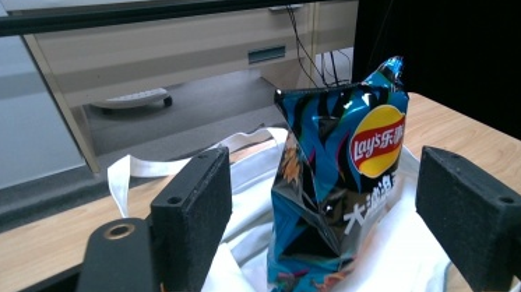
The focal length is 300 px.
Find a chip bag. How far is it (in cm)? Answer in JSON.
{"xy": [333, 185], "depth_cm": 19.8}
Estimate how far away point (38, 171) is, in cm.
119.1
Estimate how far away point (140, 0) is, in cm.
108.5
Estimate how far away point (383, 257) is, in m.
0.278
